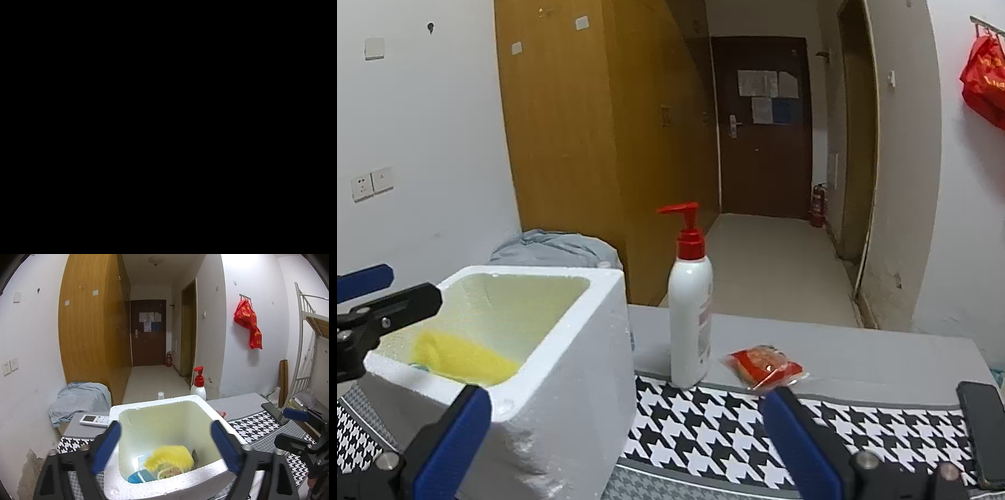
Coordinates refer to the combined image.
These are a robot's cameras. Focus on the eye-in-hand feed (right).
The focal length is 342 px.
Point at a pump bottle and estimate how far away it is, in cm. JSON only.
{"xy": [688, 319], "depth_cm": 33.0}
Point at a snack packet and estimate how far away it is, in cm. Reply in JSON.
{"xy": [763, 367], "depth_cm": 35.1}
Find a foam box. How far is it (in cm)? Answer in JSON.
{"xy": [536, 391], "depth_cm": 15.9}
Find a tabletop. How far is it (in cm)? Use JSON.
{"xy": [876, 351], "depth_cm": 36.4}
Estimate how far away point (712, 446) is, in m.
0.294
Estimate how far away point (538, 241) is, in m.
1.614
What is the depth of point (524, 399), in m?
0.152
